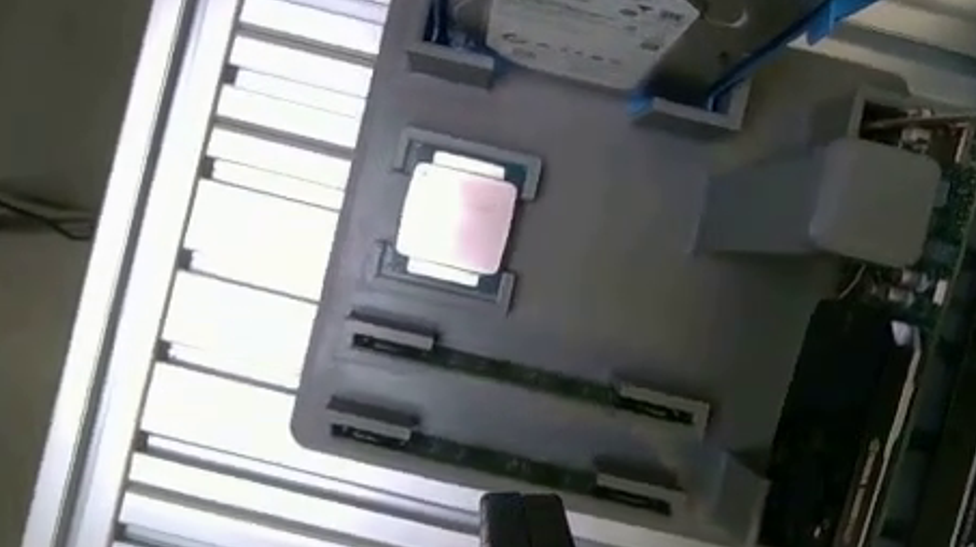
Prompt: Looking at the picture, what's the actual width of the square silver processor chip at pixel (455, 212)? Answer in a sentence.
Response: To grasp the square silver processor chip at pixel (455, 212), the gripper must open about 4 centimetres.

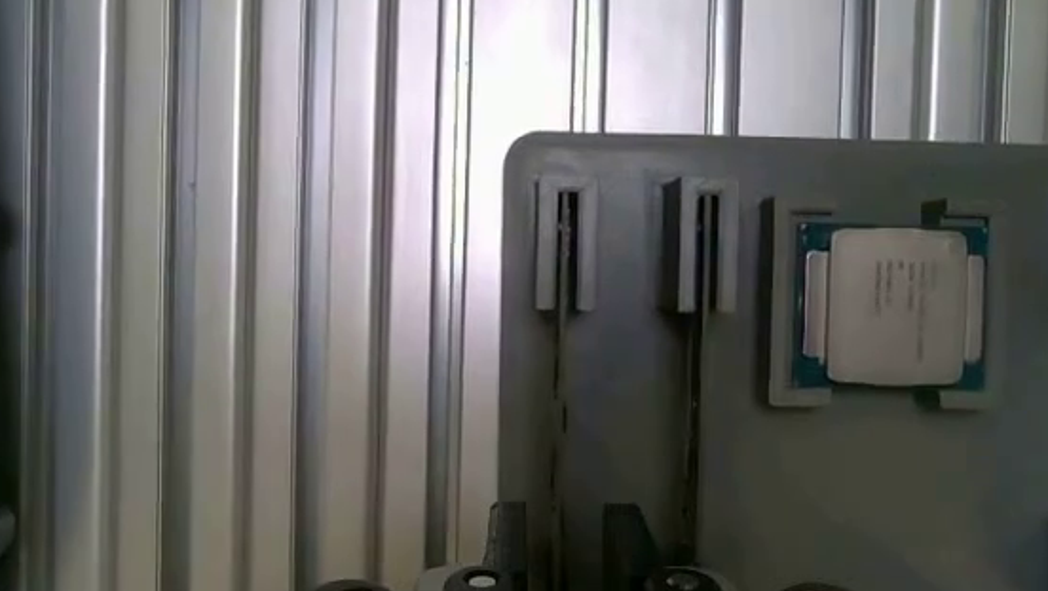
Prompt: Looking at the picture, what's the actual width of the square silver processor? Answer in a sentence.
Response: To grasp the square silver processor, the gripper must open about 4 centimetres.

